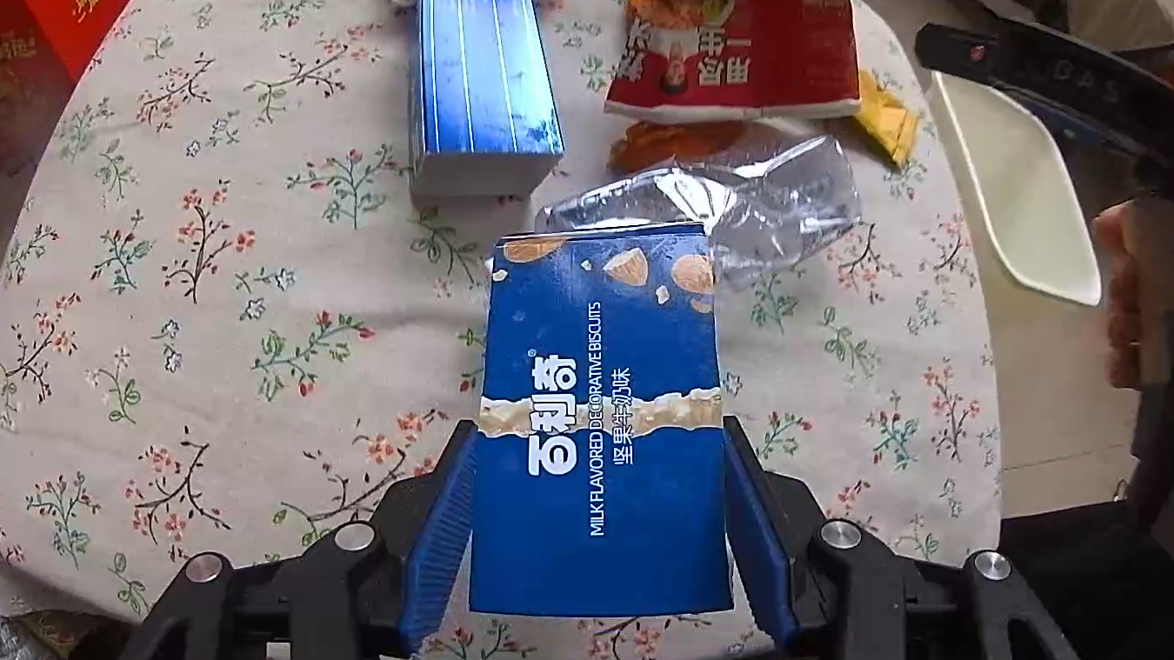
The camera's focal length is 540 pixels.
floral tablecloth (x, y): (201, 266)
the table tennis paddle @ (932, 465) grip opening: can't see any table tennis paddle
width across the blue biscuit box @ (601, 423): 55 millimeters
